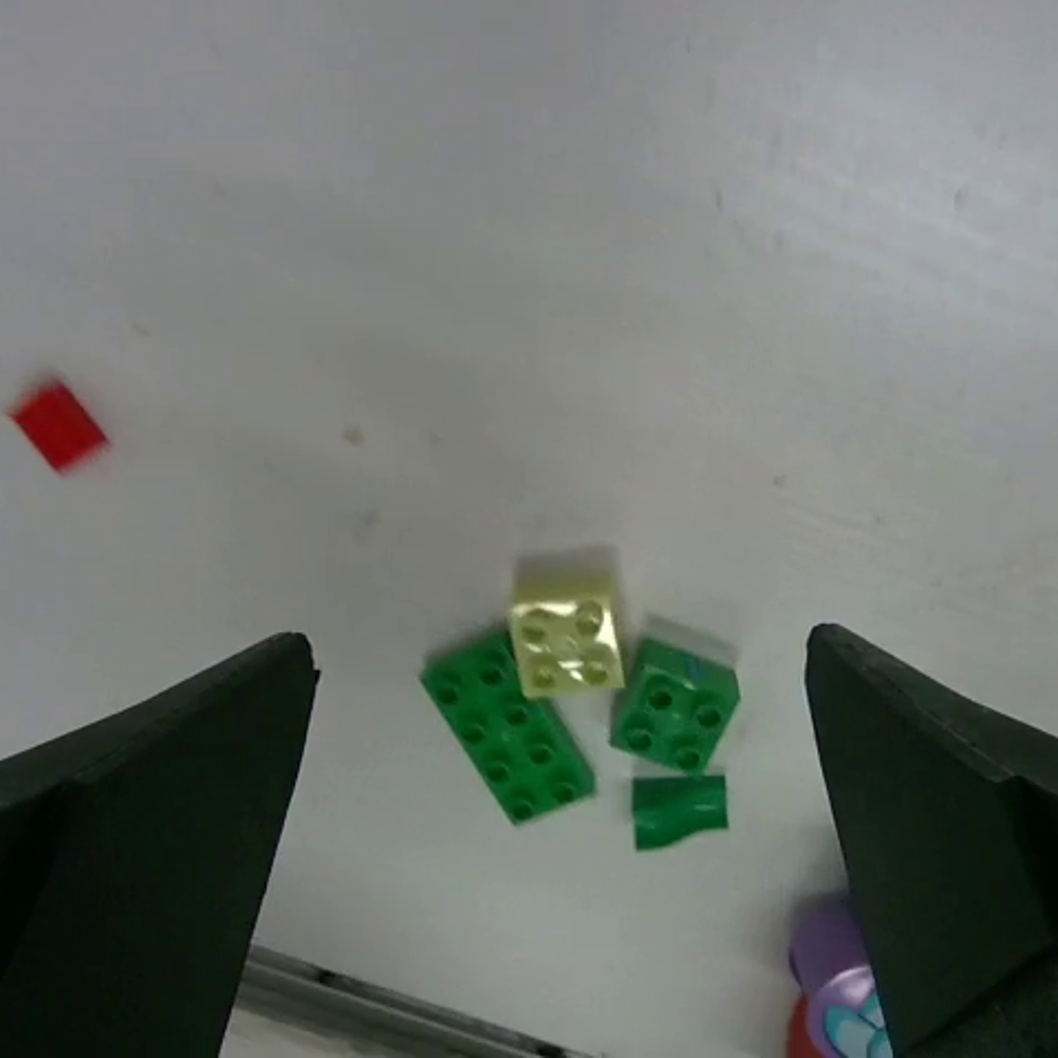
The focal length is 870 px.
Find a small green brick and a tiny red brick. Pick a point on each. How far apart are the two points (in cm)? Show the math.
Small green brick: at (527, 759), depth ≈ 28.3 cm
Tiny red brick: at (51, 419), depth ≈ 26.4 cm
Offset in the image plane ≈ 18.1 cm
Depth offset = 28.3 − 26.4 = 1.9 cm
Total distance = √(offset in the image plane² + depth offset²) = √(18.1² + 1.9²) = 18.2 cm
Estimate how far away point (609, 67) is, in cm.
23.0
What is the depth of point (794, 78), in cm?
22.8
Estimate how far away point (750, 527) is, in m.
0.27
